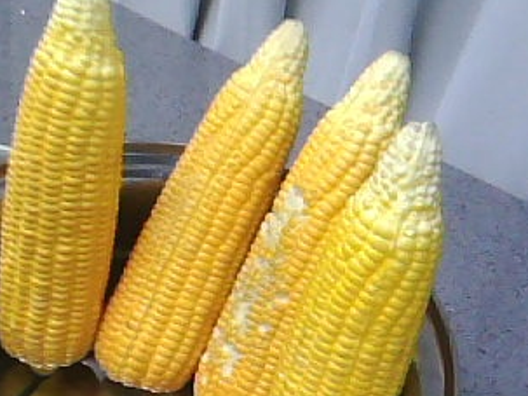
Would the corn at (x=190, y=218) make it through a 7 cm-wide passage? Format: JSON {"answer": true}
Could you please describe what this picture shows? Four ears of yellow corn stand leaning in a dark, glossy round container on a speckled grey surface, with pale grey folds behind them.
Need the corn at (x=190, y=218)'s length. Report lengths in centimetres. Format: JSON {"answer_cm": 18.3}
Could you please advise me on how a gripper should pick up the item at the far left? Close the gripper gently around its middle from both sides, then lift it straight up.
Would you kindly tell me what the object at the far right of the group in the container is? It is a yellow ear of corn with a pale tip.
